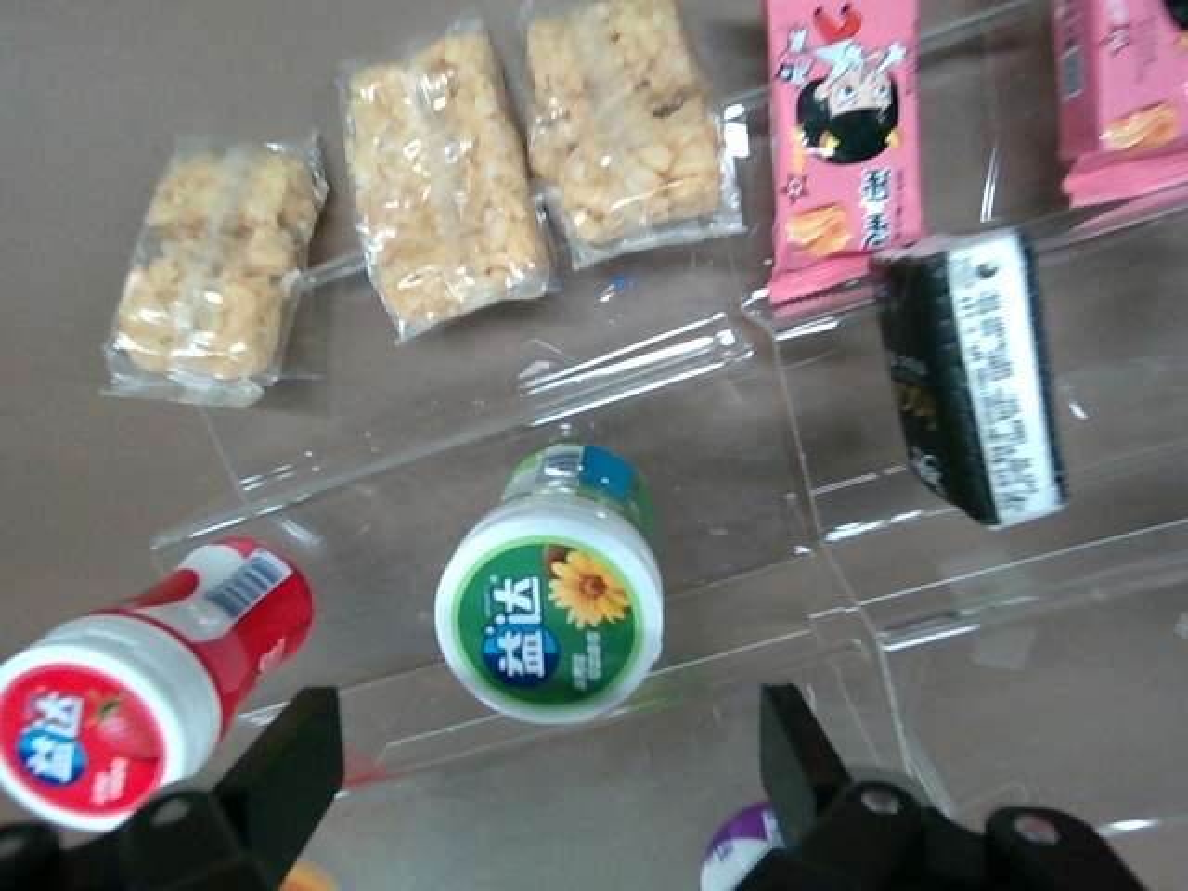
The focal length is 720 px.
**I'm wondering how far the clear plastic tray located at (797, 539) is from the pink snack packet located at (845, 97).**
7.4 in

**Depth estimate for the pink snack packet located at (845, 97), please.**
9.3 in

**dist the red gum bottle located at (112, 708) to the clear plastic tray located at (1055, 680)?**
15.0 in

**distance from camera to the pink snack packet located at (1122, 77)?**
9.0 in

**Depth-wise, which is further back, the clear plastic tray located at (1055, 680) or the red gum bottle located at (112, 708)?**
the clear plastic tray

